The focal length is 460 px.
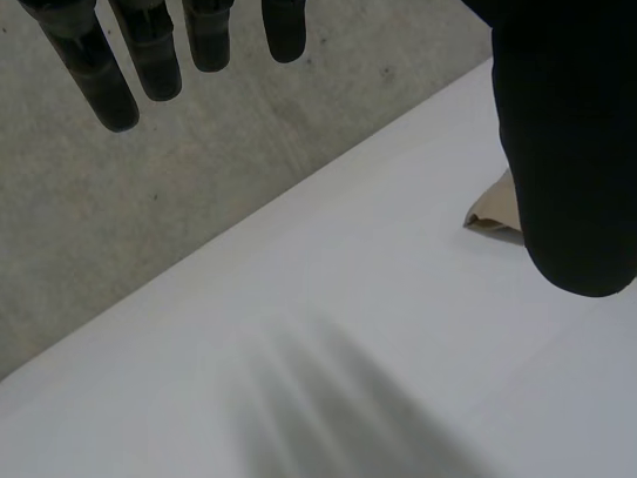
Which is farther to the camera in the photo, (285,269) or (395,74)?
(395,74)

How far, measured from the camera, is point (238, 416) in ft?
1.050

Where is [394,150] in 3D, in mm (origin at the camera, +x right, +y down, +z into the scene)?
(105, -122, 642)

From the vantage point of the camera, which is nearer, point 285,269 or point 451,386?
point 451,386

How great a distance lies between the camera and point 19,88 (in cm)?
57.1

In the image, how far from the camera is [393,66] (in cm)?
75.8

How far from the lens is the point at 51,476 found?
1.203ft

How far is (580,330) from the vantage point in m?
0.254

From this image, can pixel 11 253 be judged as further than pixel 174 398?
Yes

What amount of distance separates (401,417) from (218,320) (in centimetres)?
25.1

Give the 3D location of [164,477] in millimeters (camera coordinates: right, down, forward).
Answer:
(-102, 159, 303)

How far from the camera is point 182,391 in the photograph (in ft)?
1.248

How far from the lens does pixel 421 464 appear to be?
229mm

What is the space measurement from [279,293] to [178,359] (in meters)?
0.114

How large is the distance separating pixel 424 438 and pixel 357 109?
59.9 centimetres

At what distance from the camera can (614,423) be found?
8.15 inches

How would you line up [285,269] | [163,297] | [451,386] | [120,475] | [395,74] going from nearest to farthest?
[451,386] → [120,475] → [285,269] → [163,297] → [395,74]

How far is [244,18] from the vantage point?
2.152ft

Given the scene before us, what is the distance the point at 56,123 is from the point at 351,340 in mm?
509

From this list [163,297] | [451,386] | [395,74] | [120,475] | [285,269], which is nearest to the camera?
[451,386]

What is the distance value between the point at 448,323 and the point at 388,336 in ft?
0.135

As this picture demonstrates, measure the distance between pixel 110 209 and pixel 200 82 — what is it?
0.222 metres

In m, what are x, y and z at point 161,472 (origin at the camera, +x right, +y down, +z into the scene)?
(-0.106, 0.158, 0.308)
